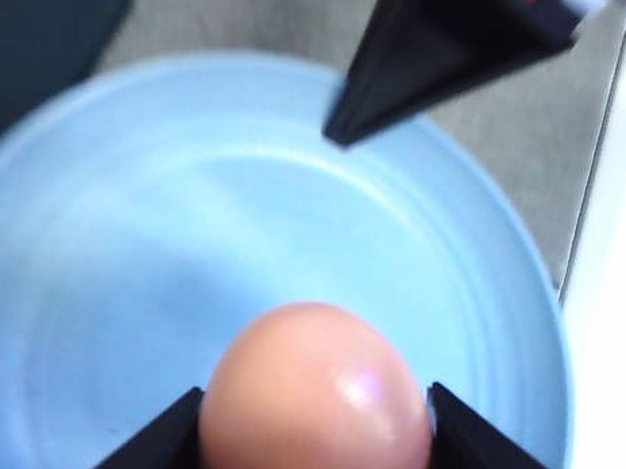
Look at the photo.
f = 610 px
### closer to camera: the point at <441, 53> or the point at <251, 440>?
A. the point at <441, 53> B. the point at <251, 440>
B

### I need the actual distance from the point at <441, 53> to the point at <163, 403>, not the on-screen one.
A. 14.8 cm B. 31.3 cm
A

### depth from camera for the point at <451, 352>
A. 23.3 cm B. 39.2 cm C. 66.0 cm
A

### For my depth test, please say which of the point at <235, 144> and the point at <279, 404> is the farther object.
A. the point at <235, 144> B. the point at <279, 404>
A

